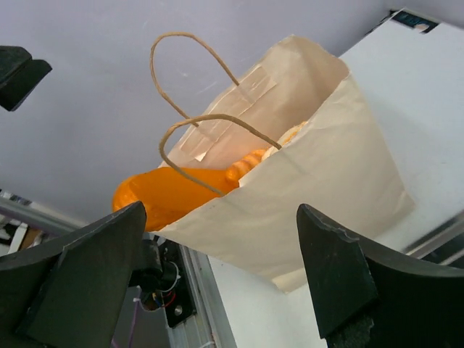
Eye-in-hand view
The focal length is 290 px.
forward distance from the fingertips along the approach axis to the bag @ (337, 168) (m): 0.127
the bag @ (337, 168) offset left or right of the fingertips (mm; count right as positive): 122
